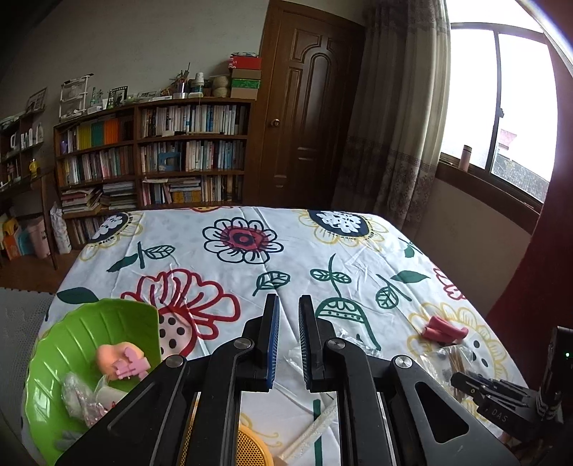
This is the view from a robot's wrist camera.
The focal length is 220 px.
- What's the z-distance of pixel (133, 348) from the camera (meters)? A rough figure will do.
- approx. 0.16 meters
- What's the z-distance of pixel (451, 222) from the camera (meters)? A rough figure will do.
- approx. 1.05 meters
- What's the z-distance of pixel (346, 181) from the camera (meters)? A rough figure will do.
- approx. 1.67 meters
- What's the z-distance of pixel (123, 232) from the camera (meters)? A rough figure will do.
- approx. 0.37 meters
- What's the z-distance of pixel (415, 188) from the camera (meters)? A rough figure will do.
- approx. 1.19 meters
- What's the z-distance of pixel (136, 265) from the camera (meters)? A rough figure will do.
- approx. 0.30 meters
- Range to pixel (129, 228) (meters)? A rough figure will do.
- approx. 0.39 meters
